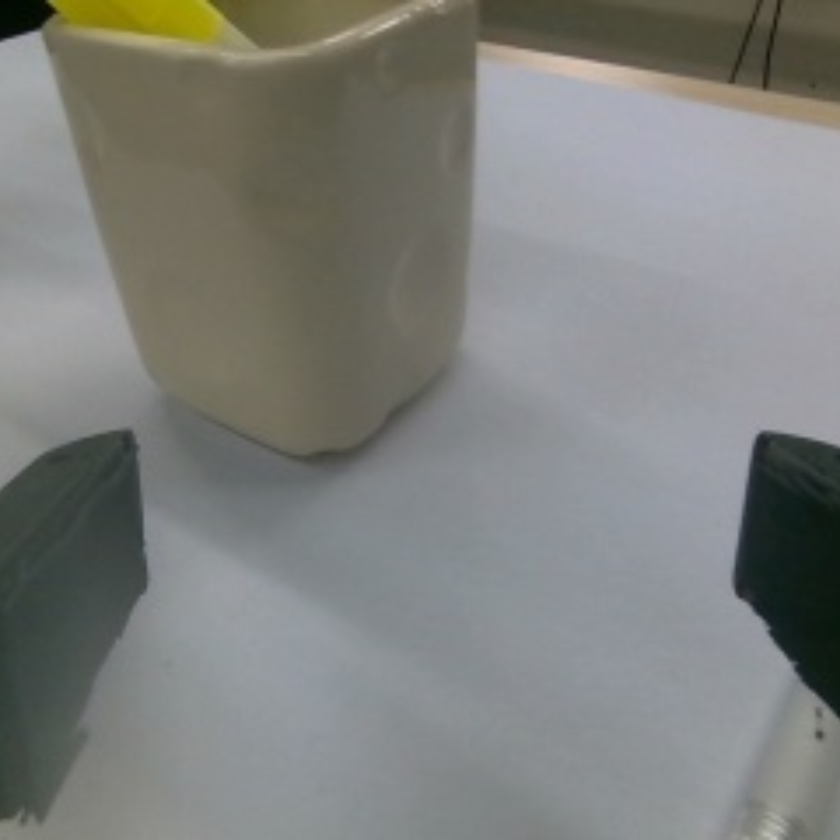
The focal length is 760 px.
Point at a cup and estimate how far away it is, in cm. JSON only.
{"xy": [274, 159], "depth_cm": 14.9}
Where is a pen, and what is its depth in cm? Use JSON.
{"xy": [810, 743], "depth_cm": 14.6}
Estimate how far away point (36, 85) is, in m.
0.474
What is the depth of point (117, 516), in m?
0.089
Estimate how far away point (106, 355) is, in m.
0.254
